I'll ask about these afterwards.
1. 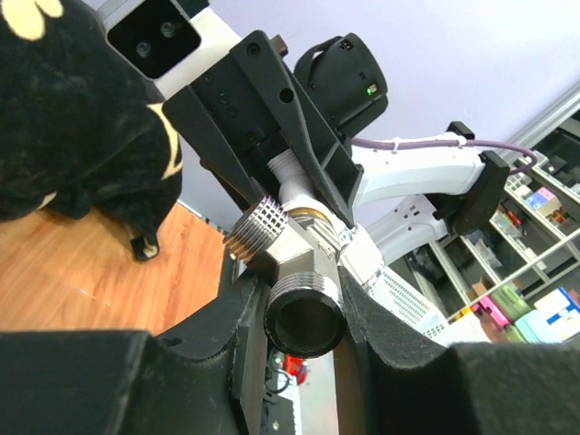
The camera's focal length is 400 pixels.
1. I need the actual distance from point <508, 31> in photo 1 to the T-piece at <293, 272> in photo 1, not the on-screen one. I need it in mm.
781
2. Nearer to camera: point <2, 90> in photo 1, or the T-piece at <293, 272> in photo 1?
T-piece at <293, 272> in photo 1
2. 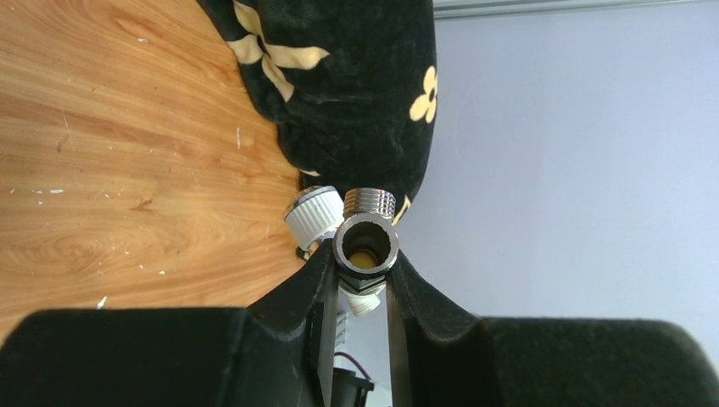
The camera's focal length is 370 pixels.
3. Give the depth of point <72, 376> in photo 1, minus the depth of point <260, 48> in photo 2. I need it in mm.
-399
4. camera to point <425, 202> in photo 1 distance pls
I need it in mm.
513
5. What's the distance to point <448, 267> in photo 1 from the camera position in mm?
4347
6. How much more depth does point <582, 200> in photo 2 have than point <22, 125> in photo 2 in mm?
508
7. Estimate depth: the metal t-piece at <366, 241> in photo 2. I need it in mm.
135
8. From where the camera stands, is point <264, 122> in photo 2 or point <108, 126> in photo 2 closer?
point <108, 126> in photo 2
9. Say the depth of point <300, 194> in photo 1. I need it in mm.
183
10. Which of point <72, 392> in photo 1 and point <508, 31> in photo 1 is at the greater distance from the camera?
point <508, 31> in photo 1
